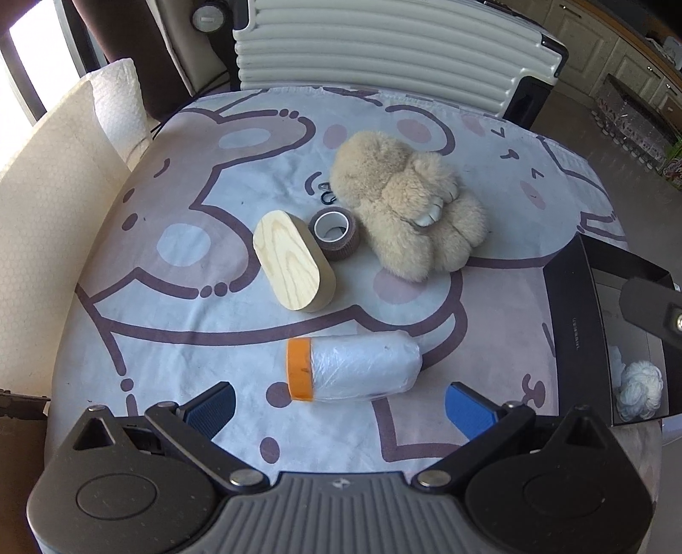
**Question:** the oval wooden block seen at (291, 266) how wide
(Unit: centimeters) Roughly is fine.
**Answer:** 5 cm

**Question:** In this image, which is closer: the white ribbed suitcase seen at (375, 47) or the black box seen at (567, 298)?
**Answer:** the black box

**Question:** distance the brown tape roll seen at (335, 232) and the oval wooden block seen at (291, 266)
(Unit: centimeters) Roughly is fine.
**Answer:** 5 cm

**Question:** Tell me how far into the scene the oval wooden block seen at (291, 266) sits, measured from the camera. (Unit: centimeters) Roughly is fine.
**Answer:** 24 cm

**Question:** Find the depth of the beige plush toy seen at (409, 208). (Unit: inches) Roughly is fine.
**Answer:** 9 in

